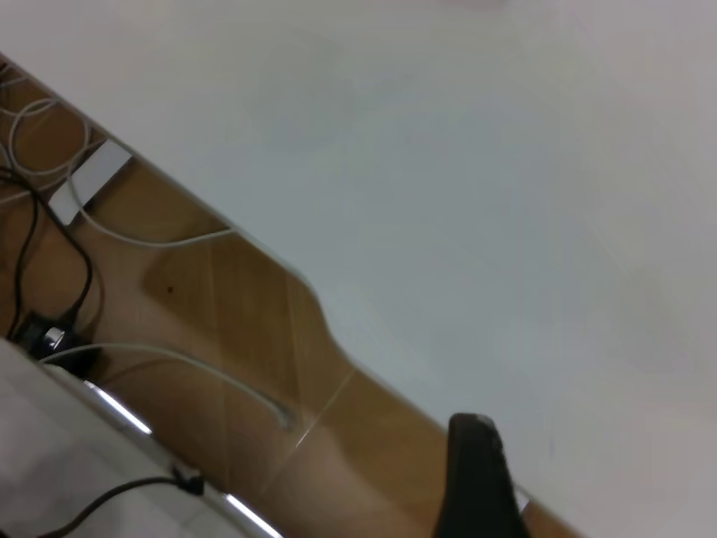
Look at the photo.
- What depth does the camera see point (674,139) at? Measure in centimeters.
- 48.5 centimeters.
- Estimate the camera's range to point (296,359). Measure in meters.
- 1.582 meters.
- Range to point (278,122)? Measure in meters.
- 0.492 meters.
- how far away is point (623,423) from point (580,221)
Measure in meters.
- 0.136 meters.
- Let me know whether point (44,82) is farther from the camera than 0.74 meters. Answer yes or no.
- No.
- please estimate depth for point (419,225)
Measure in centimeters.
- 46.9 centimeters.
